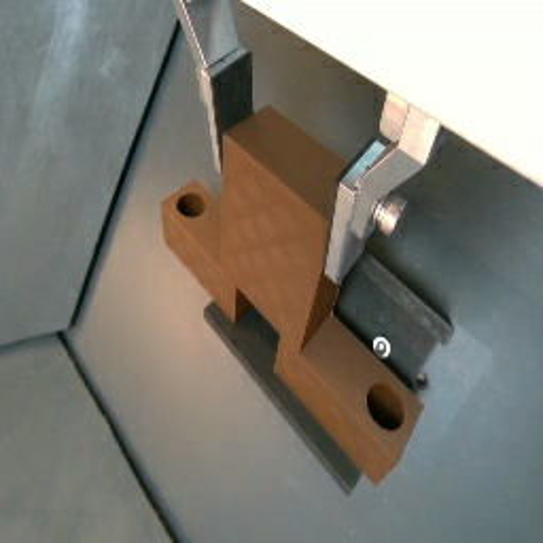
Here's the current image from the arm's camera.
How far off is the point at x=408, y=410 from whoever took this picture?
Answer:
Roughly 15.8 cm from the viewpoint.
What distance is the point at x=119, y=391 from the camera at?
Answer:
Roughly 31.0 cm from the viewpoint.
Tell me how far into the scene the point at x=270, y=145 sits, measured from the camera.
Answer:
Depth: 13.7 cm.
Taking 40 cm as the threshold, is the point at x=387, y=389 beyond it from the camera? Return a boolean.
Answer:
false
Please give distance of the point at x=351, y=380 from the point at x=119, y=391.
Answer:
My estimate is 23.6 cm.
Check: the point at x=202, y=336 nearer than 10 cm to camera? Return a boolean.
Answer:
false
